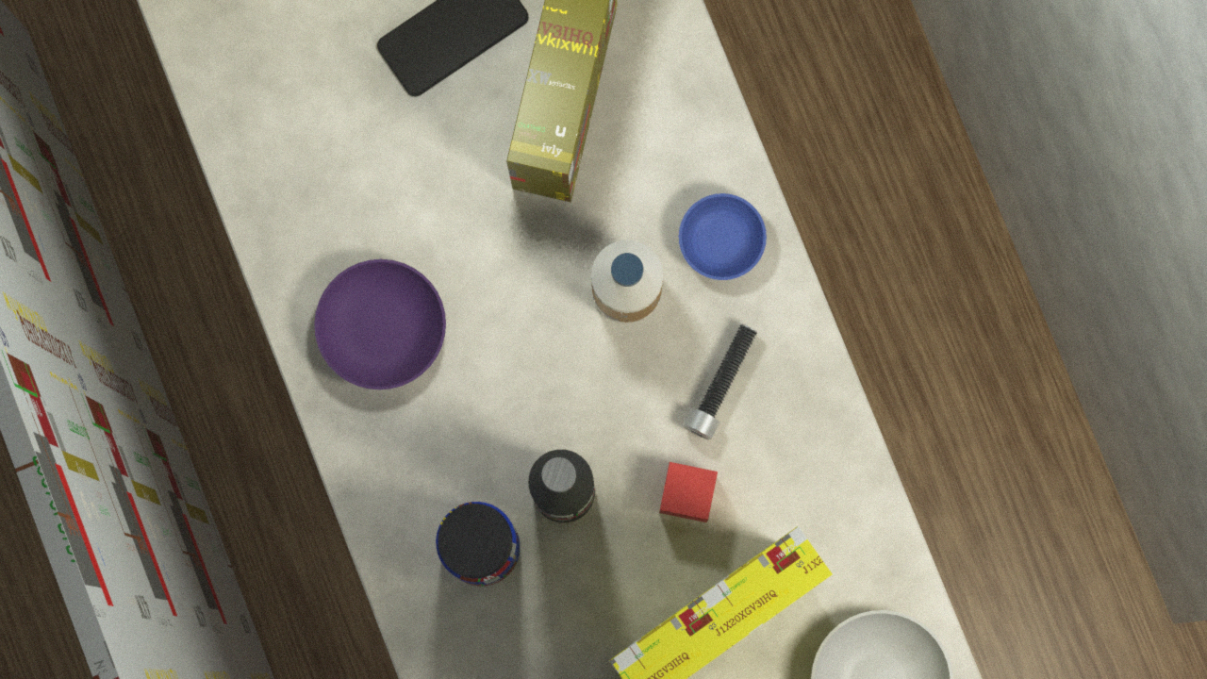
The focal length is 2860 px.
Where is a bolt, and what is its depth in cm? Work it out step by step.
Location: (719, 386)
Endpoints: (695, 434), (749, 327)
Size in the image = sqrt((749 - 695)**2 + (434 - 327)**2) = 120 px
Real size ~ 11.6 cm
Distance from the camera = focal length * real size / size in the image = 2860 * 11.6 / 120 = 276.5 cm
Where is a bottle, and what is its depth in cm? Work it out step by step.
Location: (626, 281)
Endpoints: (591, 282), (662, 282)
Size in the image = 662 - 591 = 71 px
Real size ~ 6.6 cm
Distance from the camera = focal length * real size / size in the image = 2860 * 6.6 / 71 = 265.9 cm
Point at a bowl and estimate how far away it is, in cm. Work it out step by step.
Location: (722, 237)
Endpoints: (679, 236), (766, 236)
Size in the image = 766 - 679 = 87 px
Real size ~ 8.4 cm
Distance from the camera = focal length * real size / size in the image = 2860 * 8.4 / 87 = 276.1 cm
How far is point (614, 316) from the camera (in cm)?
273.0
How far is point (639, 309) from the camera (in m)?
2.682
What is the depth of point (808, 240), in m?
3.465
